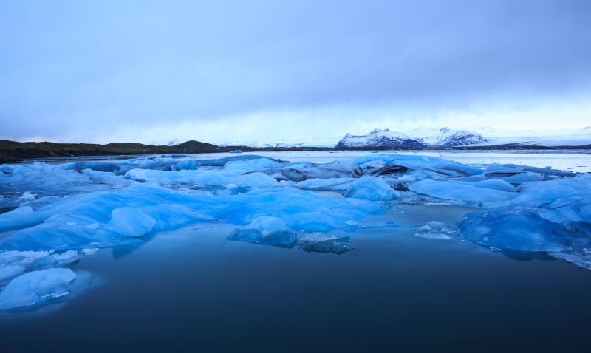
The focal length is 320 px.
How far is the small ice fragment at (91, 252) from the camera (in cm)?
388.8
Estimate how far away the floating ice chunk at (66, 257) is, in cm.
362.0
